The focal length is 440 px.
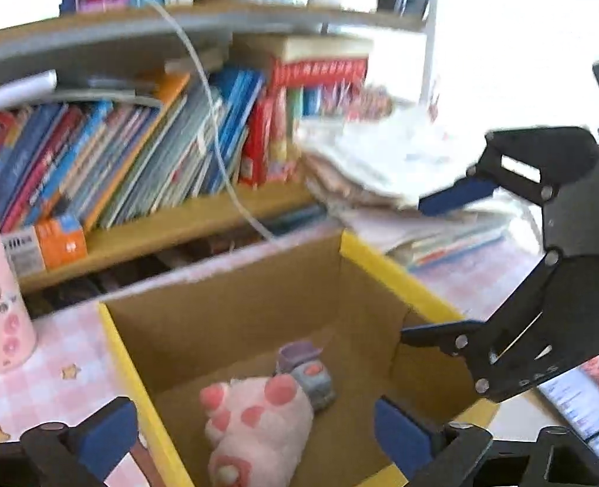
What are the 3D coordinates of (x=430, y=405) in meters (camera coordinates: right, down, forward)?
(0.120, 0.140, 0.361)

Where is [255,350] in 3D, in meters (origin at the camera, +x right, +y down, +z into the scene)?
(-0.043, 0.105, 0.422)

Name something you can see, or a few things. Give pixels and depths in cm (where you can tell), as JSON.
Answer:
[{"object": "open cardboard box", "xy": [162, 420]}, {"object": "small grey-purple case", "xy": [309, 373], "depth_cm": 36.5}, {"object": "pink plush paw toy", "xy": [256, 437], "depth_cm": 27.3}, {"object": "tablet", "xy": [591, 414], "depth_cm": 36.3}]

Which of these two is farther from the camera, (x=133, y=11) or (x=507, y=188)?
(x=133, y=11)

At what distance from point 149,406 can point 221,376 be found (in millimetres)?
172

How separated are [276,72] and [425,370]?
1.597 ft

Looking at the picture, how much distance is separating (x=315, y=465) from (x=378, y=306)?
15.5 centimetres

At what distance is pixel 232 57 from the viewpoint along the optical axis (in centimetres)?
69.7

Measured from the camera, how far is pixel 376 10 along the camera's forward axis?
60.4 cm

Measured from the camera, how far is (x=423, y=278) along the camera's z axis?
57.7cm

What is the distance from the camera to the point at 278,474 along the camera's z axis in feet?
0.863

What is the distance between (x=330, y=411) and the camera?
1.225ft

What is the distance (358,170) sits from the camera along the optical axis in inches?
21.09

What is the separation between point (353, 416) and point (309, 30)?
585 millimetres

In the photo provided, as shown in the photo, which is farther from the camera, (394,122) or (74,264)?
(394,122)

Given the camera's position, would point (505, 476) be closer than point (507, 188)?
Yes

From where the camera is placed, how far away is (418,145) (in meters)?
0.701

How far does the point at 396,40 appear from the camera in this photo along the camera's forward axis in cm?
73.0
